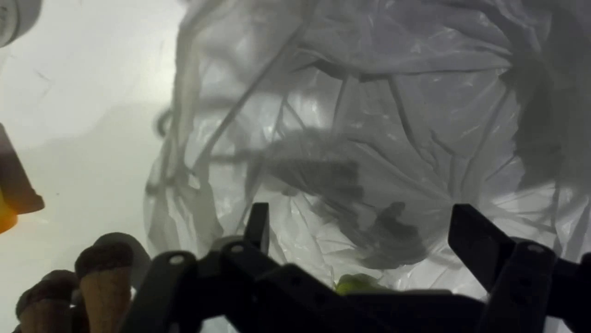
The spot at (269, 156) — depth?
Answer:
It's about 7.7 in away.
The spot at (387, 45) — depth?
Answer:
It's about 7.1 in away.
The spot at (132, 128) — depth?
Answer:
It's about 8.0 in away.
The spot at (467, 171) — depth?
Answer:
It's about 8.4 in away.
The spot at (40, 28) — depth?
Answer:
It's about 7.1 in away.
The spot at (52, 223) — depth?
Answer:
It's about 8.8 in away.
